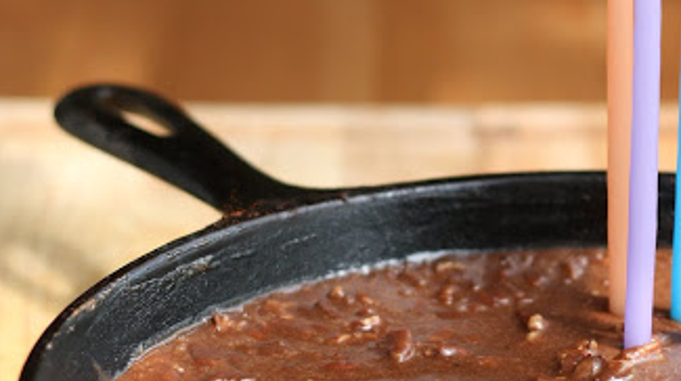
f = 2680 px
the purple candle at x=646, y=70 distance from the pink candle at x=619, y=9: 17 mm.
